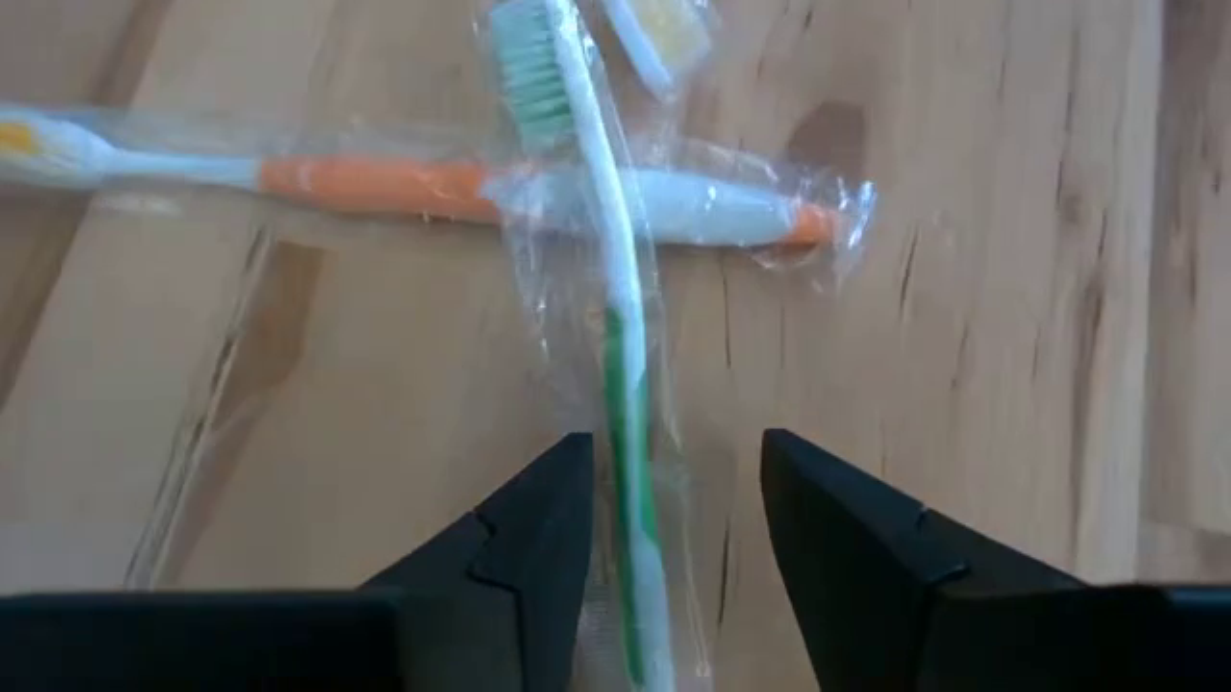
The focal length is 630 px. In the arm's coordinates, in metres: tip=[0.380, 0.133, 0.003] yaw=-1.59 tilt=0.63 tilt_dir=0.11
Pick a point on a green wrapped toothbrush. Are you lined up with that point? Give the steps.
Green wrapped toothbrush: at (614, 366)
Where the gripper would land if it went straight down: (689, 455)
Error right in the picture ≈ -0.012 m
Error up in the picture ≈ 0.014 m
Picture right, in the arm's axes = (cos(yaw), sin(yaw)) = (cos(-1.59), sin(-1.59)) = (-0.019, -1.000)
Picture up, in the arm's axes = (-sin(yaw), cos(yaw)) = (1.000, -0.019)
Move = error right × picture right + error up × picture up = -0.012 × (-0.019, -1.000) + 0.014 × (1.000, -0.019) = (0.014, 0.012) m
Target = tip + move = (0.380, 0.133) + (0.014, 0.012) = (0.394, 0.145) m
Distance to move = √(0.014² + 0.012²) = 0.018 m
Lined up (within 0.02 m)? 0.018 < 0.02, so yes
